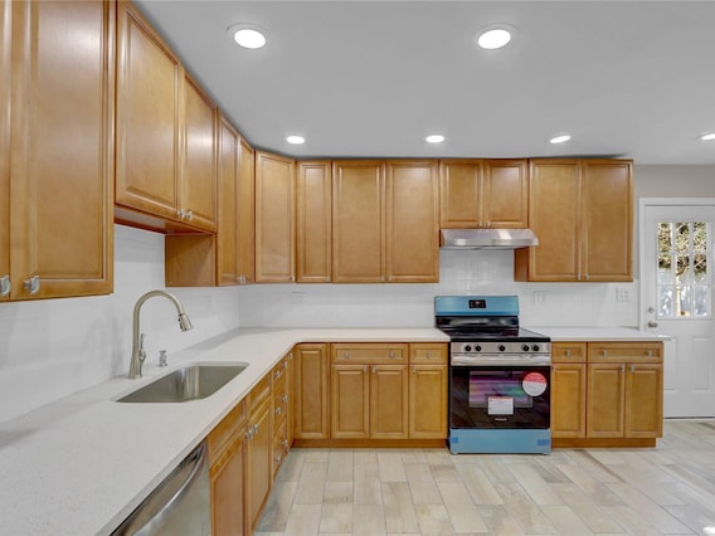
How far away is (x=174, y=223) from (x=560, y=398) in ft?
10.0

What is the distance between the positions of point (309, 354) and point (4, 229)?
93.4 inches

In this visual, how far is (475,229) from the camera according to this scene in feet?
11.0

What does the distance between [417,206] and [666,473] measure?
269 centimetres

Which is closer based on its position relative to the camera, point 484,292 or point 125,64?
point 125,64

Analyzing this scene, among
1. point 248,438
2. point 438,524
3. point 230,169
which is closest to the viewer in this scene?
point 248,438

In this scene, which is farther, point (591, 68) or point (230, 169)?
point (230, 169)

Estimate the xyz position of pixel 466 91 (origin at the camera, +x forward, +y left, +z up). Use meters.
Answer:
(2.18, -0.62, 1.01)

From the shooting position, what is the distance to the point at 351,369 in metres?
3.10

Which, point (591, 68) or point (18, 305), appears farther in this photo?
point (591, 68)

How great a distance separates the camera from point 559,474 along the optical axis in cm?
269

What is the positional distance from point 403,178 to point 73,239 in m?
2.68

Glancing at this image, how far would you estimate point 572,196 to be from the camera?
11.0 feet

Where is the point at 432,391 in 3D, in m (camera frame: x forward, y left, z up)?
(3.09, -0.60, -1.00)

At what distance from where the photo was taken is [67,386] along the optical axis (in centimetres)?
159

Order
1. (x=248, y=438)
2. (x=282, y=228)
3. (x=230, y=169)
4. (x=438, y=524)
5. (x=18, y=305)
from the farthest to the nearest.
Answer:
(x=282, y=228), (x=230, y=169), (x=438, y=524), (x=248, y=438), (x=18, y=305)

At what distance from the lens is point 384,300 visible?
12.1 feet

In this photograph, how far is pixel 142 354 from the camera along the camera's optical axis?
1903 millimetres

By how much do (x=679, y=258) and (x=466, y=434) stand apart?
2733 millimetres

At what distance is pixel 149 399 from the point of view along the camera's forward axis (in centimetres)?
186

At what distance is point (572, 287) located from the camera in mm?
3662

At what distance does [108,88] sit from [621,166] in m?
3.75

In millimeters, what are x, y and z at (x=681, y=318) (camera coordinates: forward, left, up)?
(3648, -3108, -489)
